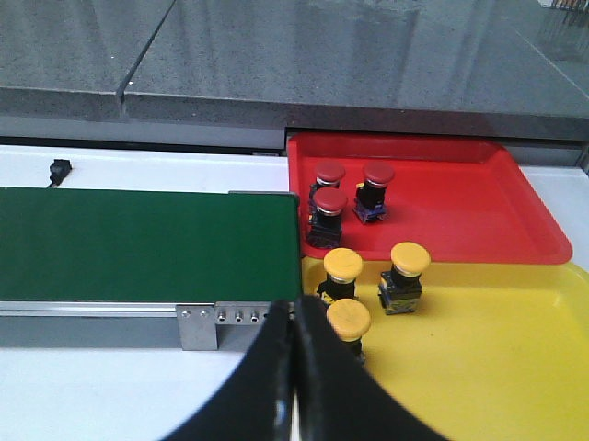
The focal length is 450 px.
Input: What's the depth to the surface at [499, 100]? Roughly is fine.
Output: That's 66 cm.
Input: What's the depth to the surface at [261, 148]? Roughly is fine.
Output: That's 68 cm.
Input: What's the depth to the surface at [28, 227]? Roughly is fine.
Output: That's 44 cm.
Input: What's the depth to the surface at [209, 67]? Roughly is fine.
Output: That's 68 cm.
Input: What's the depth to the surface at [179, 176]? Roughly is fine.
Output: That's 63 cm.
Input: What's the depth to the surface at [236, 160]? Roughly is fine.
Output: That's 67 cm.
